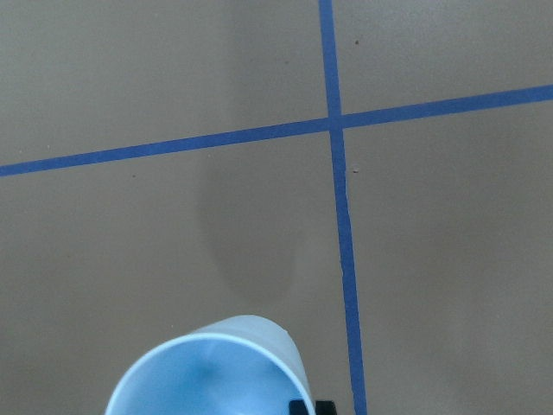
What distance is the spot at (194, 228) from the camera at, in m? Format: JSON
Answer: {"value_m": 0.330}
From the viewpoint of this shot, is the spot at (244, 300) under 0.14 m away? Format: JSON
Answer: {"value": false}
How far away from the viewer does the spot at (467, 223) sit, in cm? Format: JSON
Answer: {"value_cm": 27.8}
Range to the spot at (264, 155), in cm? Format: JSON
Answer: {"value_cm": 31.4}
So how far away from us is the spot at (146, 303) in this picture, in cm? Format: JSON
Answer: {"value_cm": 34.2}
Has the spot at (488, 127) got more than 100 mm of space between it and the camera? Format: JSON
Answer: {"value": true}
